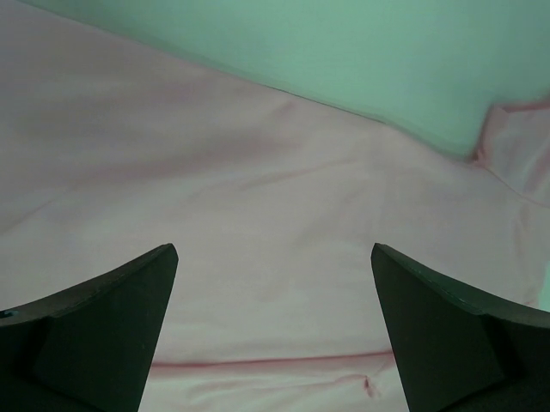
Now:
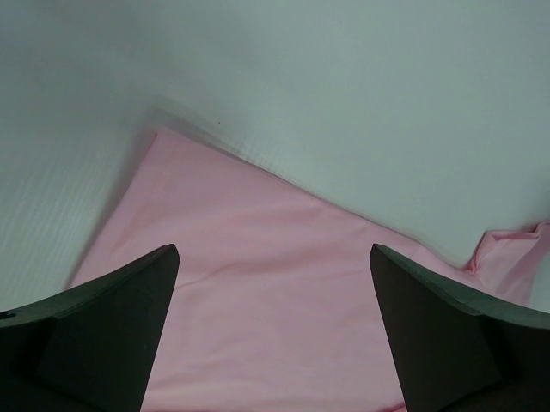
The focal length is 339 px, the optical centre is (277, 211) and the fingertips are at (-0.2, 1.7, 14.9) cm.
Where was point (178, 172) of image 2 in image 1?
out of view
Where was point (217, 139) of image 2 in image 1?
out of view
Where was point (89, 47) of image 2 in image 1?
out of view
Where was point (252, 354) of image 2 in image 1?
[182, 289]
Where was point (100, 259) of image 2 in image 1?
out of view
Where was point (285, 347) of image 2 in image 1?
[227, 278]
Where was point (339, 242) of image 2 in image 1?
[257, 128]
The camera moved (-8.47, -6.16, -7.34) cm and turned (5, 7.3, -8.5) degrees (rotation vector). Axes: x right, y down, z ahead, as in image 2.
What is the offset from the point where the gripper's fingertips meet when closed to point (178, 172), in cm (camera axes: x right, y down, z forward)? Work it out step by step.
Same point in image 1: out of view, so can't triangulate
Depth by eye ≈ 20.7 cm
Right of the camera = (x - centre x) × depth / focal length = (178 - 277) × 20.7 / 339 = -6.0 cm
Down from the camera = (y - centre y) × depth / focal length = (172 - 211) × 20.7 / 339 = -2.4 cm
Offset = (right, down, depth) - fingertips = (-6.0, -2.4, 20.7) - (-0.2, 1.7, 14.9) = (-5.8, -4.1, 5.8) cm
Between the fingers? no
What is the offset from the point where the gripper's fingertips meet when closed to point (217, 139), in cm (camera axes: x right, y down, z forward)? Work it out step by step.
Same point in image 1: out of view, so can't triangulate
Depth by eye ≈ 20.9 cm
Right of the camera = (x - centre x) × depth / focal length = (217 - 277) × 20.9 / 339 = -3.7 cm
Down from the camera = (y - centre y) × depth / focal length = (139 - 211) × 20.9 / 339 = -4.4 cm
Offset = (right, down, depth) - fingertips = (-3.7, -4.4, 20.9) - (-0.2, 1.7, 14.9) = (-3.5, -6.1, 6.0) cm
Between the fingers? no
